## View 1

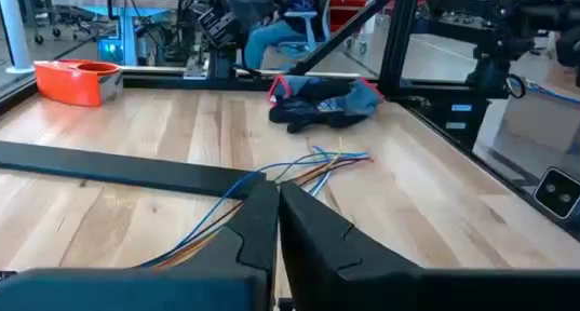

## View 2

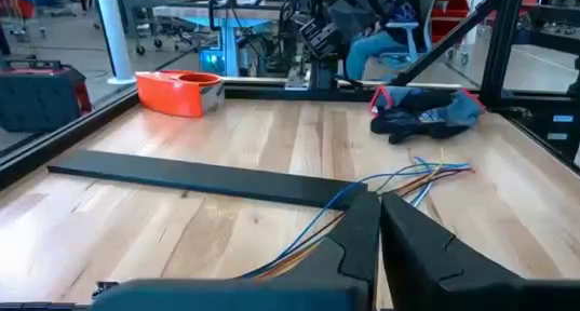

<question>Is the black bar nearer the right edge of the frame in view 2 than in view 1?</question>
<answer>Yes</answer>
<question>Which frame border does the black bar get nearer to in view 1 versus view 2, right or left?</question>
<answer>Left</answer>
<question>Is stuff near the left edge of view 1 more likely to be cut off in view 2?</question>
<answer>No</answer>
